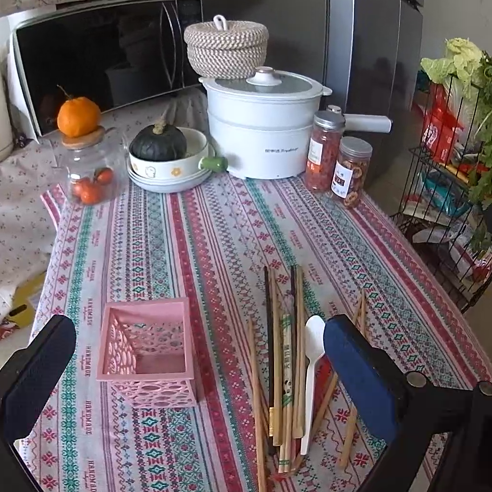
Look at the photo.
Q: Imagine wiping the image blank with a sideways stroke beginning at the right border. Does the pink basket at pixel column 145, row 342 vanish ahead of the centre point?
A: No.
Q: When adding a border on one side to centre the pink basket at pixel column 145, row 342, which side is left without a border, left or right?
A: Right.
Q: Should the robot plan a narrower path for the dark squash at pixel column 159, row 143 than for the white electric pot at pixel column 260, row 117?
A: Yes.
